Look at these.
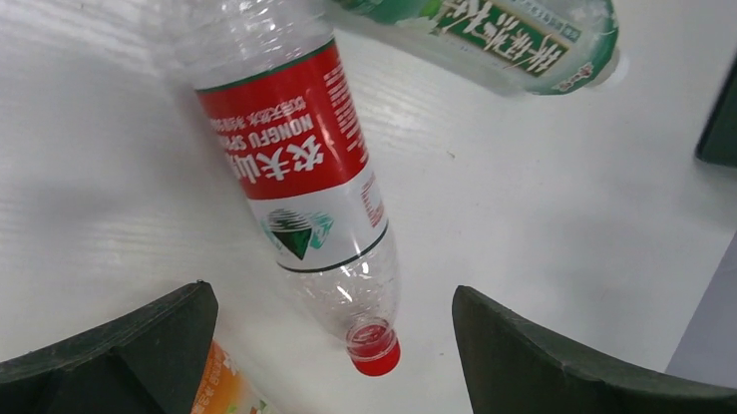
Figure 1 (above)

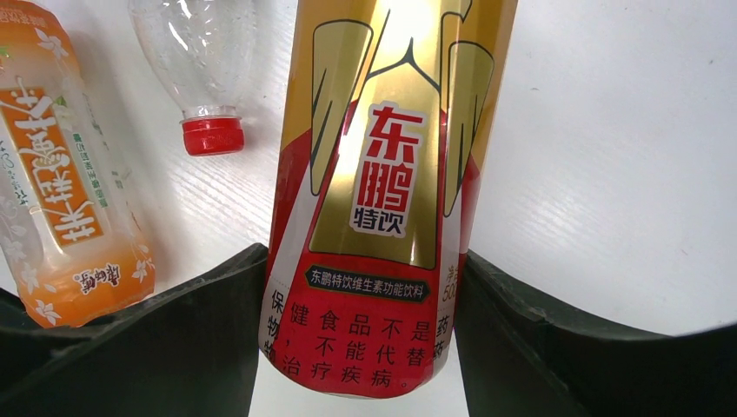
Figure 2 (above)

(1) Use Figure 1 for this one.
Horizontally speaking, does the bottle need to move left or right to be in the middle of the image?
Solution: right
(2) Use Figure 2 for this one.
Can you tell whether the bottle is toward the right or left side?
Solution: left
